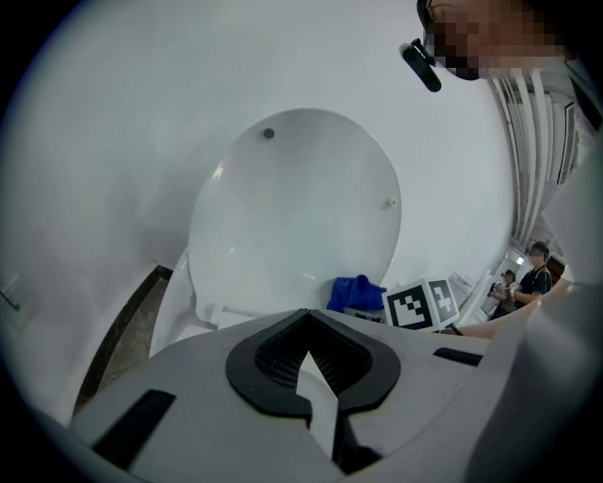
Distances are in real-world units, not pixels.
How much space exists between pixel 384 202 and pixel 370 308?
213mm

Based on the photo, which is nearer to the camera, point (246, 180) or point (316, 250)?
point (246, 180)

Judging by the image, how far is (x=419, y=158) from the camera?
0.510 metres

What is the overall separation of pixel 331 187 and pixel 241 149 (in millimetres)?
161

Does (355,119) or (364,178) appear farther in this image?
(355,119)

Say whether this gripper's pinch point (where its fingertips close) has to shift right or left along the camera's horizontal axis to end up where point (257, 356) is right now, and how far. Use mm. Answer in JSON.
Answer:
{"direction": "left", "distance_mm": 30}

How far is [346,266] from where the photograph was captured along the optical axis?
31.4 cm

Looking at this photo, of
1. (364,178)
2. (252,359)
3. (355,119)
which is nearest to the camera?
(252,359)

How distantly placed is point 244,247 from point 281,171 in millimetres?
143

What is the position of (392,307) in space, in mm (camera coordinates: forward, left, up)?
(161, -116, -86)

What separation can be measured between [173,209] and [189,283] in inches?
18.27

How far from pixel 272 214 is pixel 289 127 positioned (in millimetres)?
145

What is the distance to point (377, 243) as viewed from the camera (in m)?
0.292

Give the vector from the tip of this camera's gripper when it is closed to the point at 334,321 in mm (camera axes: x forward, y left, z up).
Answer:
(-22, -12, 0)

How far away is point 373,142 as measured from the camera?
224 mm

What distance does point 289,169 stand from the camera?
21.5 cm

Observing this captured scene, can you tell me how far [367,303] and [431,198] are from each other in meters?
0.787

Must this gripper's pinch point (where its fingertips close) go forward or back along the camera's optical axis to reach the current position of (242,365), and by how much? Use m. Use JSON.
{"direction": "back", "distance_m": 0.065}

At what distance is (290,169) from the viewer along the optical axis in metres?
0.215

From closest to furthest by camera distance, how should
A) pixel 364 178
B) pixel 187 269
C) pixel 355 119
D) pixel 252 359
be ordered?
pixel 252 359
pixel 187 269
pixel 364 178
pixel 355 119

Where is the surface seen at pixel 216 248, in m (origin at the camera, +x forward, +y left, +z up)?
(0.215, 0.147, -0.011)

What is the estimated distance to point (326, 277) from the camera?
1.016 feet

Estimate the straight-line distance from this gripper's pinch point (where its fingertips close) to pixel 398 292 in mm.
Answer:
127

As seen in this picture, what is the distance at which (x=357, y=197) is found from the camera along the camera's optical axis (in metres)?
0.262

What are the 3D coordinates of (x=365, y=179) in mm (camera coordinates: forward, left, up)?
(250, -117, 119)

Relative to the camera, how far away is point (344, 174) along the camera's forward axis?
0.240 m
